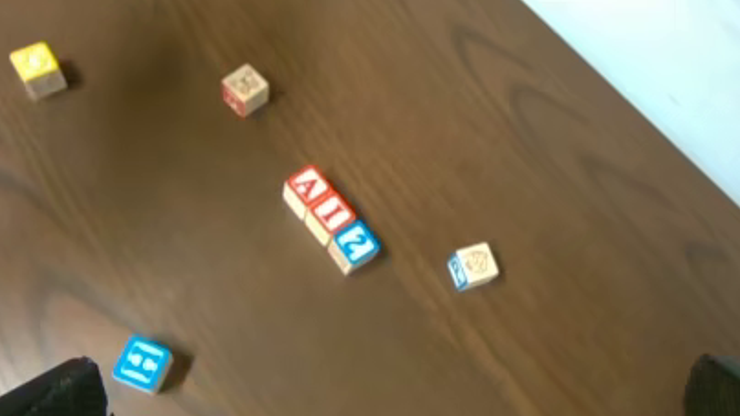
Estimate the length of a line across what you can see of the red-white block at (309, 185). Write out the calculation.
Physical size ≈ 4.0 cm
Edge pixels: (289, 207), (321, 174)
Size in pixels = √((321 − 289)² + (207 − 174)²) = 46 px
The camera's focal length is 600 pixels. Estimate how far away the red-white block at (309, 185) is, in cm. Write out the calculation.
Distance = focal length × physical size / size in pixels = 600 × 4.0 / 46 = 52.2 cm
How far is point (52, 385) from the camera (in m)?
0.086
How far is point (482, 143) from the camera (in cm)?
59.8
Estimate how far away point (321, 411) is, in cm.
46.3
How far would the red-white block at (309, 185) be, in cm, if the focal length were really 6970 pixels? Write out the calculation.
Distance = focal length × physical size / size in pixels = 6970 × 4.0 / 46 = 606.1 cm
